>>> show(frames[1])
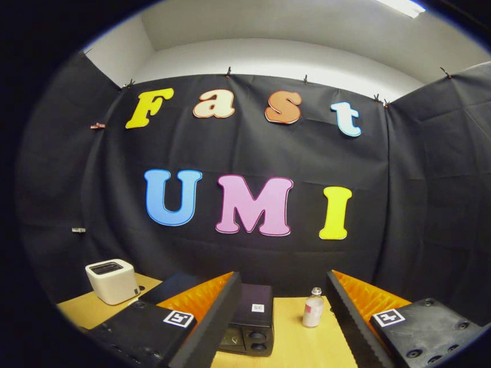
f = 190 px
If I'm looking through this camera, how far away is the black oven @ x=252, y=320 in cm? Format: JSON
{"answer_cm": 28.6}
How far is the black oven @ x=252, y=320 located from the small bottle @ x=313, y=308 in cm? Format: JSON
{"answer_cm": 24.1}
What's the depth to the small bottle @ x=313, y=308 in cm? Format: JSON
{"answer_cm": 40.6}
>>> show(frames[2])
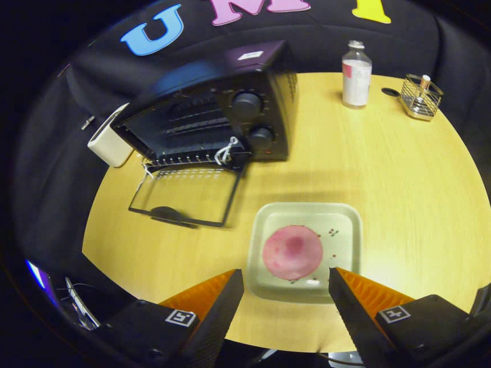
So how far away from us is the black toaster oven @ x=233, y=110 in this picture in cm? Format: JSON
{"answer_cm": 22.4}
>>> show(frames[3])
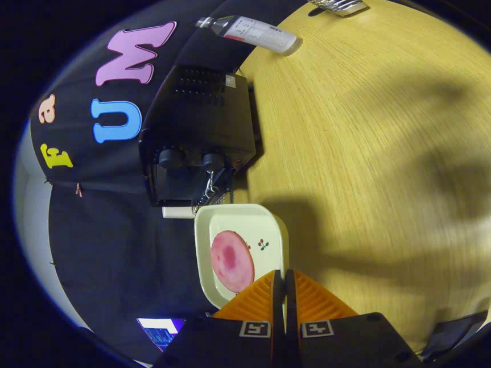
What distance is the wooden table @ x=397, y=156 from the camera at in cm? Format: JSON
{"answer_cm": 11.4}
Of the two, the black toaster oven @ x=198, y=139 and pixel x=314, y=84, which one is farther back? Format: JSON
{"answer": "black toaster oven @ x=198, y=139"}
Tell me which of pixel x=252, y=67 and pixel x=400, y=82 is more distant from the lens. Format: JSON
{"answer": "pixel x=252, y=67"}
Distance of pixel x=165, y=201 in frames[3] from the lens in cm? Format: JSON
{"answer_cm": 49.6}
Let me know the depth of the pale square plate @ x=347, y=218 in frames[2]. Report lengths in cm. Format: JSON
{"answer_cm": 23.8}
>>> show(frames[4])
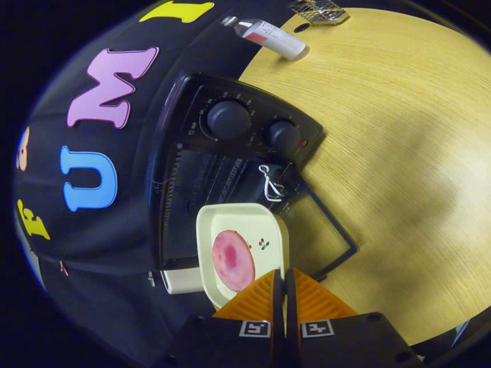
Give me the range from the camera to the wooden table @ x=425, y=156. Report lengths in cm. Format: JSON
{"answer_cm": 12.7}
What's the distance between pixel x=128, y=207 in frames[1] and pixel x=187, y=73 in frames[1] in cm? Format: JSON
{"answer_cm": 108.5}
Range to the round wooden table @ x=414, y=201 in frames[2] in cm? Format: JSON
{"answer_cm": 19.7}
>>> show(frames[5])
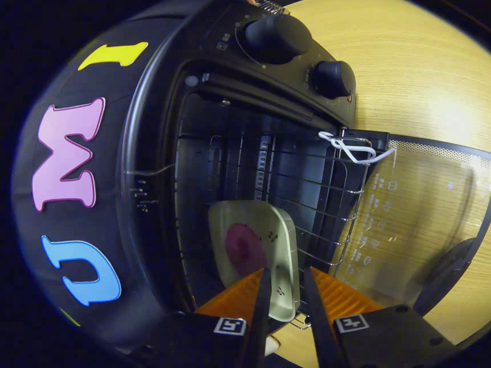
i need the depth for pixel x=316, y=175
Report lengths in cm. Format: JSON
{"answer_cm": 19.2}
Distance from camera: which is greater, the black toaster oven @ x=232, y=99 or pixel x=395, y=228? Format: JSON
{"answer": "pixel x=395, y=228"}
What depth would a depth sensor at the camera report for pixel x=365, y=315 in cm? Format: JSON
{"answer_cm": 4.8}
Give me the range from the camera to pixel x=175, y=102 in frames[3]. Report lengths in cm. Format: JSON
{"answer_cm": 25.9}
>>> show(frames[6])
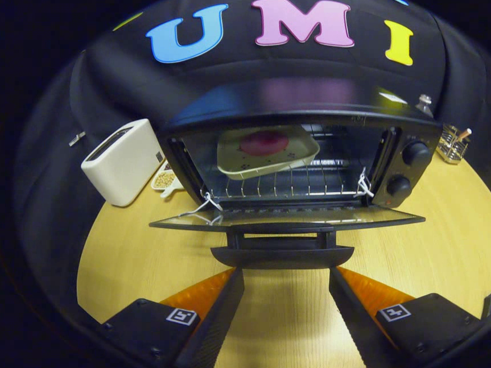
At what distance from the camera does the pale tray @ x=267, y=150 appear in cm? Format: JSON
{"answer_cm": 29.5}
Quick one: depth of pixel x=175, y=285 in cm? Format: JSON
{"answer_cm": 23.4}
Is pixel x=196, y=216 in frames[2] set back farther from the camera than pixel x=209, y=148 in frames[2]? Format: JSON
{"answer": false}
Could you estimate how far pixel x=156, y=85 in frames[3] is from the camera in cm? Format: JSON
{"answer_cm": 60.4}
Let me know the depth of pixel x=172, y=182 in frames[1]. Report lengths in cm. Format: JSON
{"answer_cm": 91.6}
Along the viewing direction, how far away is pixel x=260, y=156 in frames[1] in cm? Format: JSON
{"answer_cm": 91.4}
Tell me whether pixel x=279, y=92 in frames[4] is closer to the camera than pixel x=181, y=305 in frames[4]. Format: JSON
{"answer": true}
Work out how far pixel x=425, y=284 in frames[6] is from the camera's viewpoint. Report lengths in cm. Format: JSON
{"answer_cm": 12.8}
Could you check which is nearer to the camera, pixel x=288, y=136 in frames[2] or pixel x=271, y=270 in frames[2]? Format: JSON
{"answer": "pixel x=271, y=270 in frames[2]"}
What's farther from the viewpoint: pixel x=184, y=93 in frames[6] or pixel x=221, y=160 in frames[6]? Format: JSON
{"answer": "pixel x=184, y=93 in frames[6]"}
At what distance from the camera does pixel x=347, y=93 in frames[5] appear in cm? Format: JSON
{"answer_cm": 10.9}
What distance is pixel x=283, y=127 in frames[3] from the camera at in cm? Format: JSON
{"answer_cm": 26.0}
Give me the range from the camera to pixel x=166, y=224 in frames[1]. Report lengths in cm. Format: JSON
{"answer_cm": 88.1}
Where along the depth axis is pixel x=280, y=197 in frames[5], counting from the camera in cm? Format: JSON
{"answer_cm": 22.8}
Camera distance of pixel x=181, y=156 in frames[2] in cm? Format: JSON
{"answer_cm": 37.8}
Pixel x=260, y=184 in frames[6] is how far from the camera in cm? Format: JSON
{"answer_cm": 28.8}
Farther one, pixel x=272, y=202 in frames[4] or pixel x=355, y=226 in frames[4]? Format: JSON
{"answer": "pixel x=272, y=202 in frames[4]"}
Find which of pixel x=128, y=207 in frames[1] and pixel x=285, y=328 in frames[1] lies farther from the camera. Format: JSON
{"answer": "pixel x=128, y=207 in frames[1]"}
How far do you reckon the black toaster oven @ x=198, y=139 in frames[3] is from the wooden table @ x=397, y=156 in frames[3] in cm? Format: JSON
{"answer_cm": 23.8}
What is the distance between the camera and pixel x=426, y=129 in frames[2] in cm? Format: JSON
{"answer_cm": 24.3}
